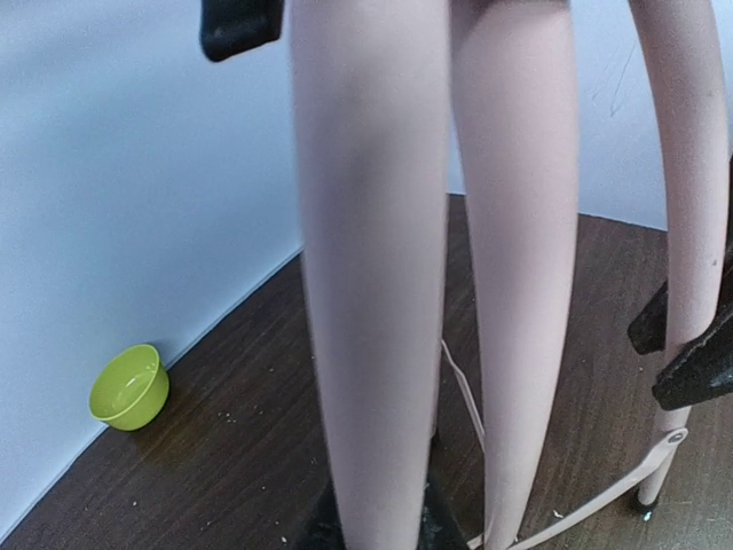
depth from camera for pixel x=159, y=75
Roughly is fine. 0.39 meters
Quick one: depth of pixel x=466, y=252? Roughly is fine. 0.47 meters
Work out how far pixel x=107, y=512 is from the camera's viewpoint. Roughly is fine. 0.29 meters
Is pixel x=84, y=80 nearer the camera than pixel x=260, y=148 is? yes
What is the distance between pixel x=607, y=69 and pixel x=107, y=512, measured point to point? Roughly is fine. 0.79 meters
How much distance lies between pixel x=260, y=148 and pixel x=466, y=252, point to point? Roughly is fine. 0.33 meters
